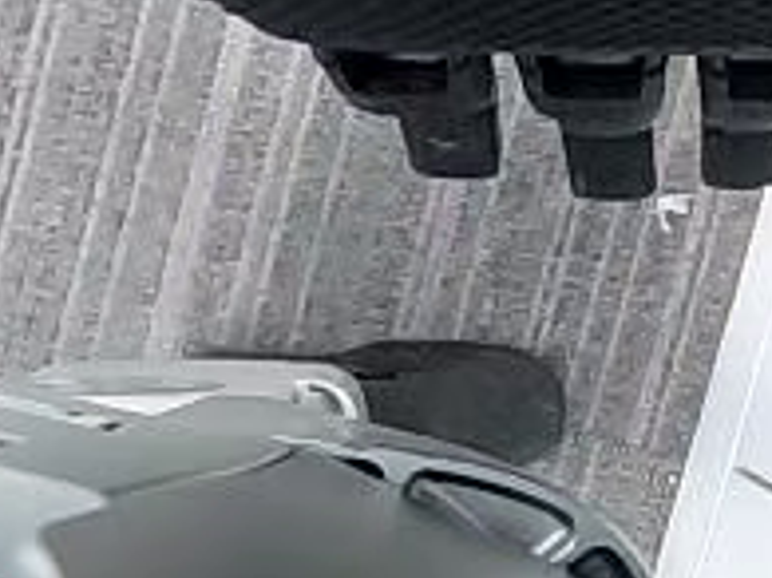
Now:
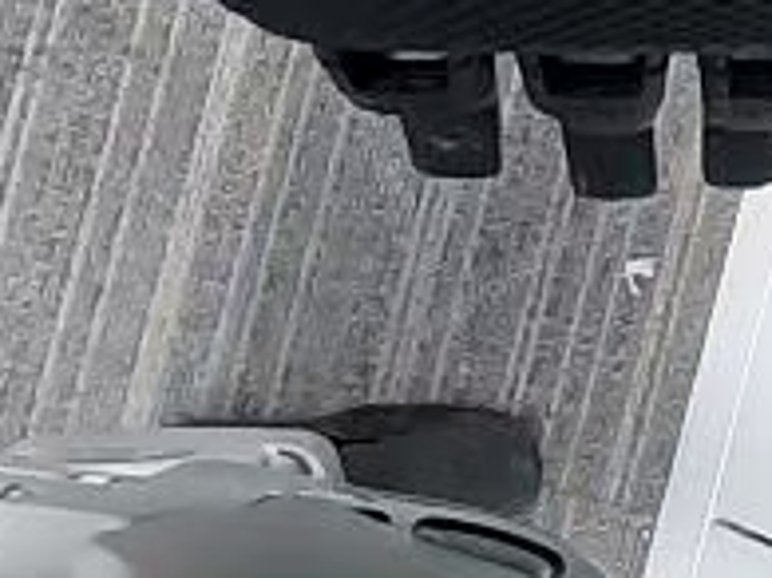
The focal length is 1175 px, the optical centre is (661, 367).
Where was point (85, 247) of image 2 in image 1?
[106, 177]
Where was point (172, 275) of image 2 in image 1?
[194, 203]
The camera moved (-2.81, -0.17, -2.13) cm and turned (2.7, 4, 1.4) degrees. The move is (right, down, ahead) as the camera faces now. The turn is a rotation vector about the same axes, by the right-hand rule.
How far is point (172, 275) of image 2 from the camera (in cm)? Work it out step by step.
Match in image 1: (194, 203)
Lens distortion: small
Corrected for the turn = (194, 203) rotated by (-2.7, -4, -1.4) degrees = (96, 268)
Parallax in x = 96 - 172 = -76 px
Pixels from centre = 96 - 661 = -565 px
Depth = (focal length * move right - pixels from centre * move ahead) / parallax = (1175 * (-2.81) - (-565) * (-2.13)) / (-76) = (-3301.75 - 1203.45) / (-76) = -4505.2 / (-76) = 59.3 cm
